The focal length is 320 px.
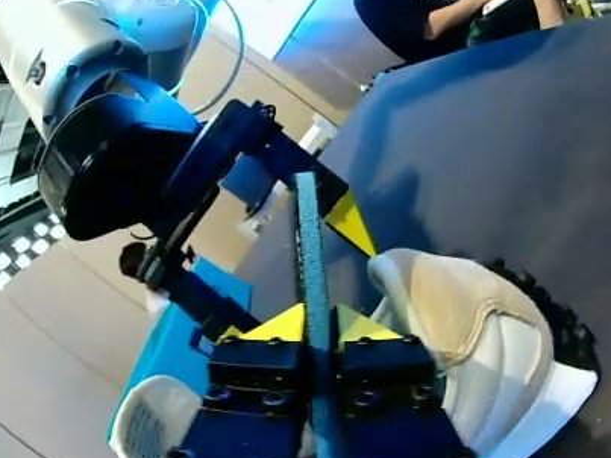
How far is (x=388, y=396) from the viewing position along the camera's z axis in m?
0.070

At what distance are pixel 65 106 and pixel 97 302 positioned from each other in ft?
7.874

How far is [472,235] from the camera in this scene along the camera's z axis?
0.783 feet

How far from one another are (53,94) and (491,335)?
24.3cm

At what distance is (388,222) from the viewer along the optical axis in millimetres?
376

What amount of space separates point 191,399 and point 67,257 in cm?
260.6

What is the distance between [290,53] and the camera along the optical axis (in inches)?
74.05

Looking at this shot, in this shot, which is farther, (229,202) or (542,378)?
(229,202)

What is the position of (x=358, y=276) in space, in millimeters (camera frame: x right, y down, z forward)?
(61, 56, 366)

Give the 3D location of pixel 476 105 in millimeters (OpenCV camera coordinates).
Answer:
(208, -145, 328)

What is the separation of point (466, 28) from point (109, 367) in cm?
263.1

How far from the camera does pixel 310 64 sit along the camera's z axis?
1912mm

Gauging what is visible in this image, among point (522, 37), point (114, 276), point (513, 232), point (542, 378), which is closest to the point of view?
point (542, 378)

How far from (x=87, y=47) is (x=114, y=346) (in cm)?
227.0

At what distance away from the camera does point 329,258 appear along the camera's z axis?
0.464 m

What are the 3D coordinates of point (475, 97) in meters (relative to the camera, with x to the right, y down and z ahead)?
(0.215, -0.160, 0.338)

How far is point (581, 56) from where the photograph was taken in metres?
0.184

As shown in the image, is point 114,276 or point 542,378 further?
point 114,276

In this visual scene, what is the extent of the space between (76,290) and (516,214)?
2.554 metres

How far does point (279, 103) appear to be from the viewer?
2.145 m

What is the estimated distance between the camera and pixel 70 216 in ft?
0.357

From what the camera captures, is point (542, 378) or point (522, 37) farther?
point (522, 37)

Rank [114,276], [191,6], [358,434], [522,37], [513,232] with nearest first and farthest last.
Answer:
1. [358,434]
2. [513,232]
3. [191,6]
4. [522,37]
5. [114,276]
